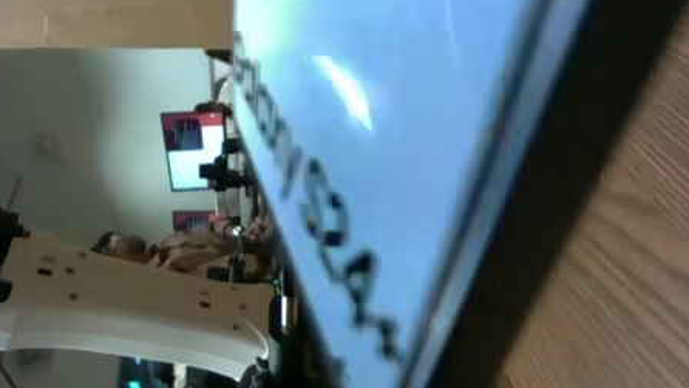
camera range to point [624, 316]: 0.26 metres
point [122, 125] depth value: 3.57 metres
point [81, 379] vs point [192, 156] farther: Point [81, 379]
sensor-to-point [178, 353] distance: 0.33 metres
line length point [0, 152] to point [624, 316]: 4.17 metres
